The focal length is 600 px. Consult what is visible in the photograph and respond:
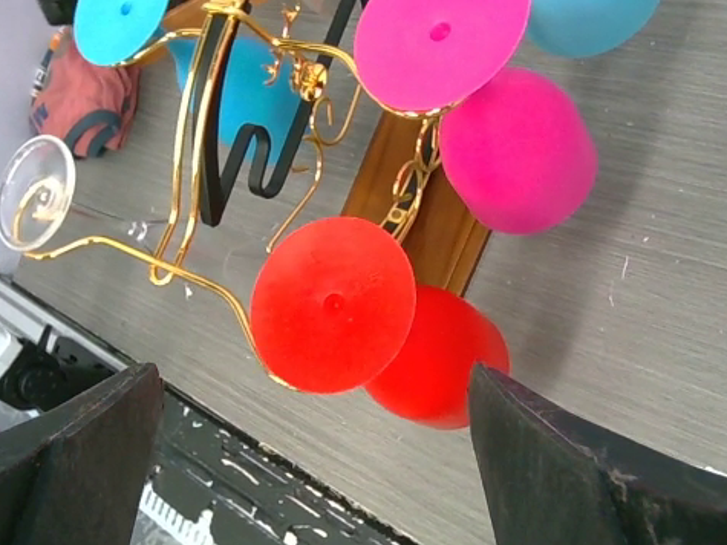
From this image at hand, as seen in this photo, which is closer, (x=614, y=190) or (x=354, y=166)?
(x=614, y=190)

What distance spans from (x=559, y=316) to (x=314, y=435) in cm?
24.0

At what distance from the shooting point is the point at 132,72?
0.736 m

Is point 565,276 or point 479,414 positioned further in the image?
point 565,276

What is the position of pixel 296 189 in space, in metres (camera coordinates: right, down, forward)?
(-0.069, -0.083, 0.608)

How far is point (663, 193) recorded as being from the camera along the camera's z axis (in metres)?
0.457

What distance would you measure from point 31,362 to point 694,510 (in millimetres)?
628

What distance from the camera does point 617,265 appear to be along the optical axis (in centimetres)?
46.2

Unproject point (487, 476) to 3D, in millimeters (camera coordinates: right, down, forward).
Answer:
(27, 45, 132)

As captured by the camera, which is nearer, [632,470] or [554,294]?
[632,470]

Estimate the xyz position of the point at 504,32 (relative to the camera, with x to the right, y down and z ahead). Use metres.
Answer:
(0.054, -0.092, 0.241)

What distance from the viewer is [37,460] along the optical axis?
82mm

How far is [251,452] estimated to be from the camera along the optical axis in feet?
1.890

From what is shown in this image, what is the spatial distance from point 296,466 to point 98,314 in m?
0.329

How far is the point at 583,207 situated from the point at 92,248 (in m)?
0.572

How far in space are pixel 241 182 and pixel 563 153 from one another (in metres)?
0.389

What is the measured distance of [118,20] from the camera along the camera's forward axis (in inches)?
13.77

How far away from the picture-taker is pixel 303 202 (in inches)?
23.27

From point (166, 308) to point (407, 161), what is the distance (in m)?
0.318

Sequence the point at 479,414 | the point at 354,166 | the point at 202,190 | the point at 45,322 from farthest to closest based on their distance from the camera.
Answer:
the point at 45,322
the point at 354,166
the point at 202,190
the point at 479,414

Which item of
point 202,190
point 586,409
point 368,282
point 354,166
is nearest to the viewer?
point 368,282

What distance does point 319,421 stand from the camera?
0.549 m

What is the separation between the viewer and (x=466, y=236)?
1.655 feet
